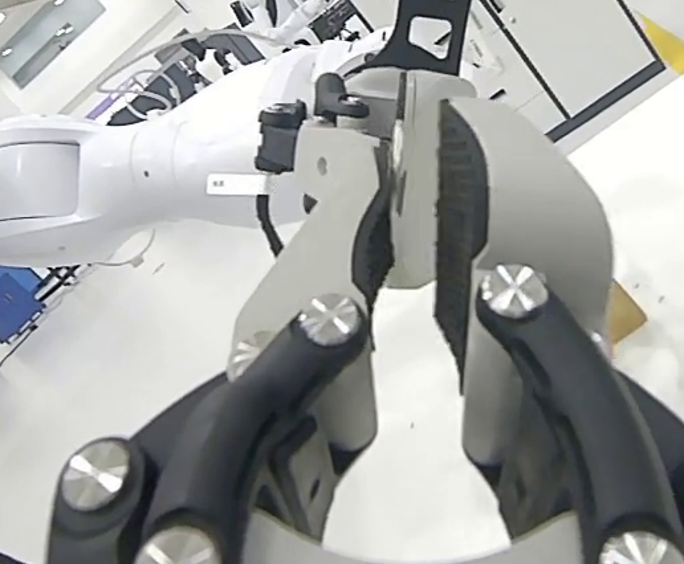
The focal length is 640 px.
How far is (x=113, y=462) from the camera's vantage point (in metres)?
0.079

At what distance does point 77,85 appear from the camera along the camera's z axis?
20.157 feet

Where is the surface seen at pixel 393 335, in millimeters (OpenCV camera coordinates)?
(48, 45, 566)

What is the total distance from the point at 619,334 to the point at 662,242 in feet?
0.245

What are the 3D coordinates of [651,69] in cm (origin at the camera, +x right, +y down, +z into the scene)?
(111.8, -74.0, 207.9)

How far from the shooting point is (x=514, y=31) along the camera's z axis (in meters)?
2.107

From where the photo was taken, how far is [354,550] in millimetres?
411

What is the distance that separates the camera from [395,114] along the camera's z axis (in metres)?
0.222

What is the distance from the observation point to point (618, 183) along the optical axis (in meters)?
0.462

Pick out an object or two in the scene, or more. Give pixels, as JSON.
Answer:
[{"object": "pale grey lock", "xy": [408, 252]}]

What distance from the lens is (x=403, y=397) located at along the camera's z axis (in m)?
0.488

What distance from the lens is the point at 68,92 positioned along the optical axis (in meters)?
6.156
